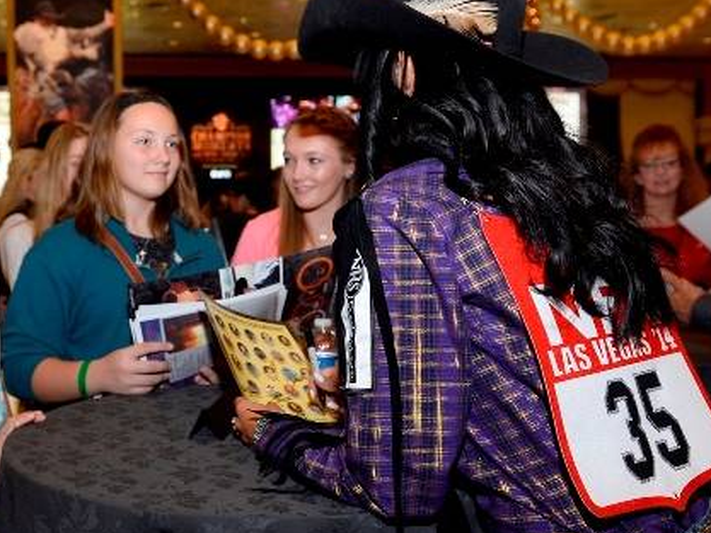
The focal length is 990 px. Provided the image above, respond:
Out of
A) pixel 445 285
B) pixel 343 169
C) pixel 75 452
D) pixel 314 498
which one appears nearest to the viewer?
pixel 445 285

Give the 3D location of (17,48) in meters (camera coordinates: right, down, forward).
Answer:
(-2.04, -1.32, 5.86)

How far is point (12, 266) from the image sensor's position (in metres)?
3.73

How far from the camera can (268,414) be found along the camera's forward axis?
1373 mm

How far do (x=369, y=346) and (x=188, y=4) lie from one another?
23.8ft

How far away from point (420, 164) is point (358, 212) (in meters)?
0.09

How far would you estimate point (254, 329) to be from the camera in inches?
59.2

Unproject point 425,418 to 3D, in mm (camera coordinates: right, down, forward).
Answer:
(74, 161, 1062)

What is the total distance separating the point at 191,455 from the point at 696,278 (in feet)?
8.69

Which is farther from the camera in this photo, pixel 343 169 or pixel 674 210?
pixel 674 210

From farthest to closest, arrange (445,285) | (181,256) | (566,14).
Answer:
(566,14) > (181,256) > (445,285)

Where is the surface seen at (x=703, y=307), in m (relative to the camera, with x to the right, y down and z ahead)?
(0.94, 0.11, 2.75)

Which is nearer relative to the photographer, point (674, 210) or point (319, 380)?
point (319, 380)

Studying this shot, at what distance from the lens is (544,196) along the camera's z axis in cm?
114

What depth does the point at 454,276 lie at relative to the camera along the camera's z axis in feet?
3.55

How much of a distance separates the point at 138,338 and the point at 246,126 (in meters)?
13.3

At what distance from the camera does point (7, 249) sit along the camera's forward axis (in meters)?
3.74

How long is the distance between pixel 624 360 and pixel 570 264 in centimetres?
15

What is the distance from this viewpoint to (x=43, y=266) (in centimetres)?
216

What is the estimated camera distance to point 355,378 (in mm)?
1091

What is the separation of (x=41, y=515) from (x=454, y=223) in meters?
0.71

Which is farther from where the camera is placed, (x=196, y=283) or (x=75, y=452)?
(x=196, y=283)

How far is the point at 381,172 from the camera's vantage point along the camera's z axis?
123 cm
